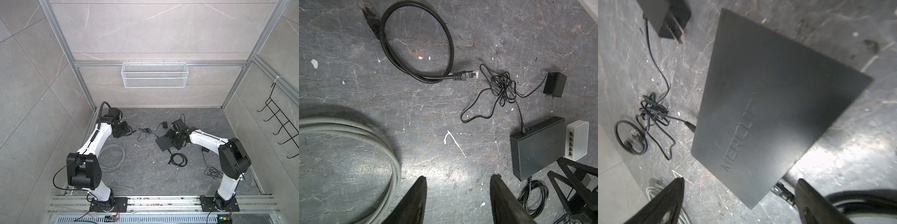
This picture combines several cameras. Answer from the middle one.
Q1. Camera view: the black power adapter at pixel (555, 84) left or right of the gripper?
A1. Right

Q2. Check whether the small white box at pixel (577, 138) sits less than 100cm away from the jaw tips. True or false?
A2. True

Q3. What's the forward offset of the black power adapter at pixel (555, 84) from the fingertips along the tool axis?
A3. 22.8cm

